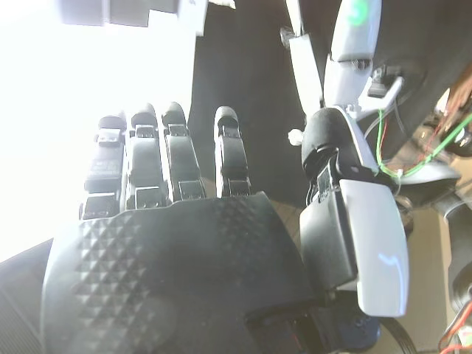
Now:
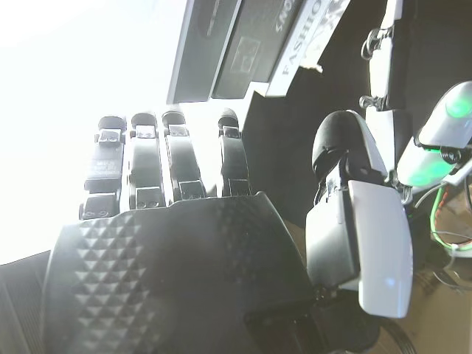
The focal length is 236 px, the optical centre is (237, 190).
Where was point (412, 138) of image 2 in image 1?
[330, 59]
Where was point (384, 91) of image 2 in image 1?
[300, 21]
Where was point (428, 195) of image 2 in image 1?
[371, 132]
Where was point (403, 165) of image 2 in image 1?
[328, 88]
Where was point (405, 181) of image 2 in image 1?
[333, 103]
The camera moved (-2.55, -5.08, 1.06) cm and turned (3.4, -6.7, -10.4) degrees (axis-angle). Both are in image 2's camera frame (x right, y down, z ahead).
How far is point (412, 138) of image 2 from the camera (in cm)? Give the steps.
In image 1: (330, 59)
Lens distortion: too large to triangulate
Estimated depth: about 23.0 cm
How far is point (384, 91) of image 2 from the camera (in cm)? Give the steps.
In image 1: (300, 21)
Lens distortion: too large to triangulate
Estimated depth: about 24.7 cm
